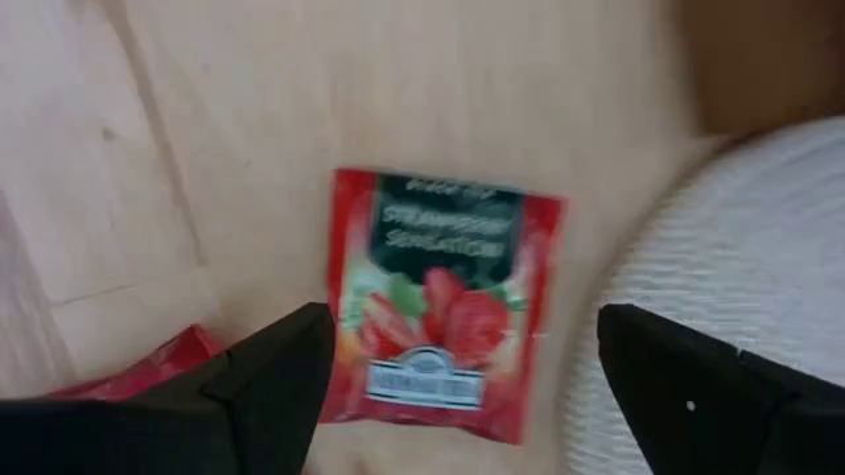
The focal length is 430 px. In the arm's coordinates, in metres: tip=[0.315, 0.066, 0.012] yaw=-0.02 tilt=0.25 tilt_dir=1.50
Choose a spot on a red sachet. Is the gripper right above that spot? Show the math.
Red sachet: pixel (442, 297)
Where the gripper would land: (461, 298)
Gap right in the image ~ -0.005 m
Gap up in the image ~ 0.001 m
Image right, in the arm's axes = (cos(yaw), sin(yaw)) = (cos(-0.02), sin(-0.02)) = (1.000, -0.020)
Image up, in the arm's axes = (-sin(yaw), cos(yaw)) = (0.020, 1.000)
Move = gap right * image right + gap up * image up = -0.005 * (1.000, -0.020) + 0.001 * (0.020, 1.000) = (-0.005, 0.001) m
Goal = tip + move = (0.315, 0.066) + (-0.005, 0.001) = (0.310, 0.067) m
Length of the move = sqrt((-0.005)**2 + 0.001**2) = 0.005 m
Lined up (within 0.02 m)? 0.005 < 0.02, so yes
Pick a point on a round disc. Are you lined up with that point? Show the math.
Round disc: pixel (738, 251)
Where the gripper would land: (461, 298)
Gap right in the image ~ 0.084 m
Gap up in the image ~ 0.014 m
Image right, in the arm's axes = (cos(yaw), sin(yaw)) = (cos(-0.02), sin(-0.02)) = (1.000, -0.020)
Image up, in the arm's axes = (-sin(yaw), cos(yaw)) = (0.020, 1.000)
Move = gap right * image right + gap up * image up = 0.084 * (1.000, -0.020) + 0.014 * (0.020, 1.000) = (0.084, 0.012) m
Goal = tip + move = (0.315, 0.066) + (0.084, 0.012) = (0.399, 0.078) m
Length of the move = sqrt(0.084**2 + 0.012**2) = 0.085 m
Lined up (within 0.02 m)? 0.085 >= 0.02, so no
